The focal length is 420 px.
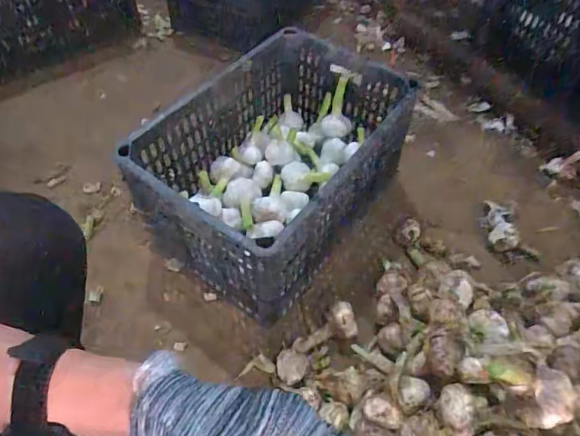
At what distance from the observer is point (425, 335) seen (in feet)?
1.918

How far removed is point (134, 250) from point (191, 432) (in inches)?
24.31

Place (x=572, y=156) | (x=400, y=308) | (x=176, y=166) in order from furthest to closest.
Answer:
(x=572, y=156), (x=176, y=166), (x=400, y=308)

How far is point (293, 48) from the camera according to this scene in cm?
81.7

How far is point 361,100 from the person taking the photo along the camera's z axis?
833 mm

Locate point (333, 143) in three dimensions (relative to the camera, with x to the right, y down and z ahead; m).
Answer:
(0.089, -0.152, 0.860)

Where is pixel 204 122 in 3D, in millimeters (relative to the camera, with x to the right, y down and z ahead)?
(-157, -175, 770)

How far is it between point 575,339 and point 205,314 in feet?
1.816

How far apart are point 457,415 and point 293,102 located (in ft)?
2.186

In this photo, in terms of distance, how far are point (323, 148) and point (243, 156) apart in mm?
169

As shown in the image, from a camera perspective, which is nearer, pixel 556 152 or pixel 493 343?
pixel 493 343

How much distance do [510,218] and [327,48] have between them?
47.4cm

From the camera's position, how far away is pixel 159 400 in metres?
0.239

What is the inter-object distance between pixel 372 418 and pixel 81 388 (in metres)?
0.397

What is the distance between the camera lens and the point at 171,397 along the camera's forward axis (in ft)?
0.782

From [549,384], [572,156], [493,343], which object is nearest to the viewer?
[549,384]

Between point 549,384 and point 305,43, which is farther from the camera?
point 305,43

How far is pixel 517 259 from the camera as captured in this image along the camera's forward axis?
0.773 m

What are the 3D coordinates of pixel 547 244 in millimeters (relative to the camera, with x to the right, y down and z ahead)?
(513, 52, 839)

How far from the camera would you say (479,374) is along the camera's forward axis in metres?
0.502

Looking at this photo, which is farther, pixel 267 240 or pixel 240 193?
pixel 240 193

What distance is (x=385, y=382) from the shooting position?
0.568 meters

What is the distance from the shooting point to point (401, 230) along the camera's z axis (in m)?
0.767
